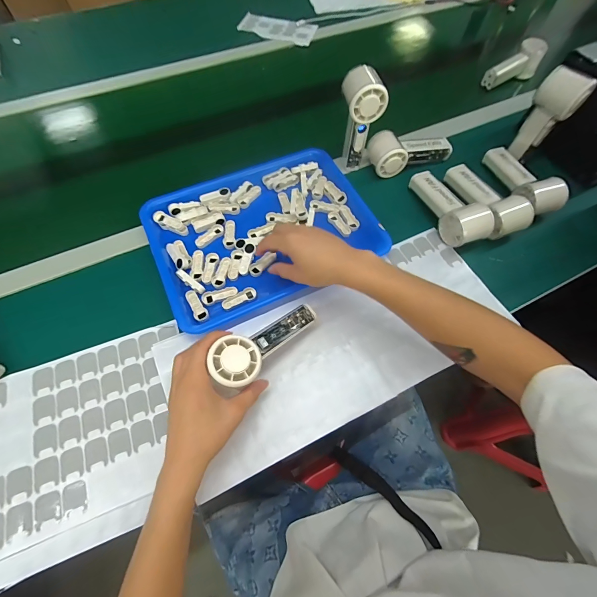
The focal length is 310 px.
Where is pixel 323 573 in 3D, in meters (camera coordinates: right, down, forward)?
(0.033, 0.361, 0.409)

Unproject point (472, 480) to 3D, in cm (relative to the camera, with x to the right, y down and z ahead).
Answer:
(55.0, 57.6, 98.6)

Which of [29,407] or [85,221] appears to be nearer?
[29,407]

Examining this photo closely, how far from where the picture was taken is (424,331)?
346 mm

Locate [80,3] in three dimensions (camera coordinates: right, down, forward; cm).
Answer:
(-125.8, -170.4, 179.7)

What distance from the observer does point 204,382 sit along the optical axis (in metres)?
0.318

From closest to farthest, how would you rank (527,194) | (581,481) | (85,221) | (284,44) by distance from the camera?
(581,481) < (527,194) < (284,44) < (85,221)

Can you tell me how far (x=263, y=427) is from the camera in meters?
0.381

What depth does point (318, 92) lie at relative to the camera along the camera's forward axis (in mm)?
642

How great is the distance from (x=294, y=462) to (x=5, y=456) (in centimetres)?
67.1

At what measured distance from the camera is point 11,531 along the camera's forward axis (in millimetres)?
327

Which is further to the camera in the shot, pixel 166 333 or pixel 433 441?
pixel 433 441

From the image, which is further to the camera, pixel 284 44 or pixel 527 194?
pixel 284 44

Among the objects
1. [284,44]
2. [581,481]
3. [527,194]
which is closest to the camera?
[581,481]

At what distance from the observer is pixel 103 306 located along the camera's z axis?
0.628 meters

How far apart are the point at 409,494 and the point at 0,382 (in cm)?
58.3

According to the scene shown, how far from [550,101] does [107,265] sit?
83.1 cm

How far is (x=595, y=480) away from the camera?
9.08 inches

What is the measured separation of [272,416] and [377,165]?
44.3cm

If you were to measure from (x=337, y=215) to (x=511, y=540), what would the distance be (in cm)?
108.7

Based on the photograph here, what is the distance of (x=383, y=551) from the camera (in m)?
0.411

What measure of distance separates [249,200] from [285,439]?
0.379 m

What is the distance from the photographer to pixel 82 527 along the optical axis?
0.334 meters
